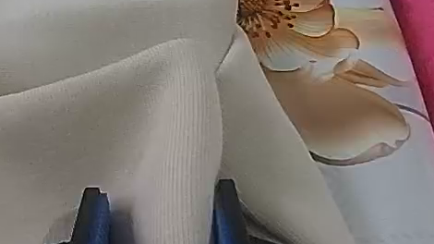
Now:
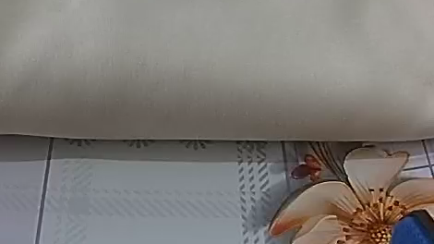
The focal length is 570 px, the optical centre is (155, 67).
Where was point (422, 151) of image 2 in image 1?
hidden
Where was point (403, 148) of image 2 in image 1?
hidden
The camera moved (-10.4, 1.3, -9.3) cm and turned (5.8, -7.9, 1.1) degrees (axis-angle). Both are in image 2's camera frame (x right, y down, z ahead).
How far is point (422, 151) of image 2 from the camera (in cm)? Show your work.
Match in image 1: hidden, so can't triangulate
Estimated depth: about 23.0 cm
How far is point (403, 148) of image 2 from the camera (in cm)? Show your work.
Match in image 1: hidden, so can't triangulate
Estimated depth: about 23.3 cm
